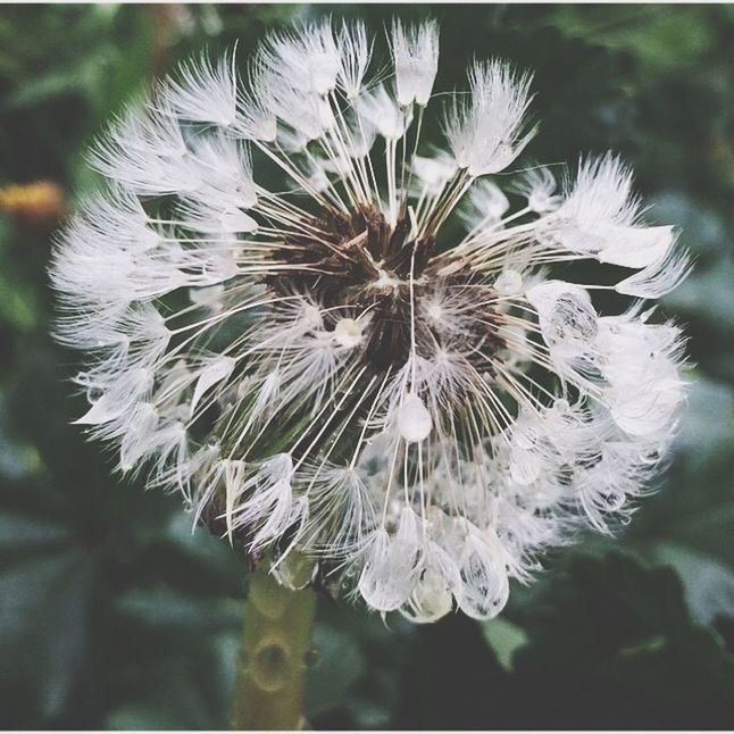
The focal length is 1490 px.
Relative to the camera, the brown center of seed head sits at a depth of 8.9 centimeters.
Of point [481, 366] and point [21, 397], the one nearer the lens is point [481, 366].
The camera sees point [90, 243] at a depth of 9.1 centimeters.
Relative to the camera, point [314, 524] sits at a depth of 9.0 centimeters.
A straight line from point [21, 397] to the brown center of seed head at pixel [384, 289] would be 5.3 centimeters long.
